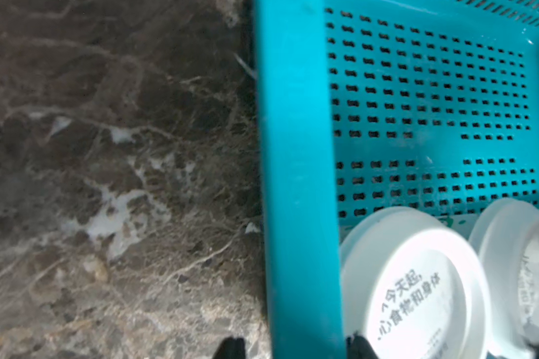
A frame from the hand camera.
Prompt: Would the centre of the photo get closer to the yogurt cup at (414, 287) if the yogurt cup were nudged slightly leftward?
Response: Yes.

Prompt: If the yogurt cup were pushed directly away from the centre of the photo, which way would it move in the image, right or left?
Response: Right.

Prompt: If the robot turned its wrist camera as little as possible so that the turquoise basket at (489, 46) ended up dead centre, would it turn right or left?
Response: Right.

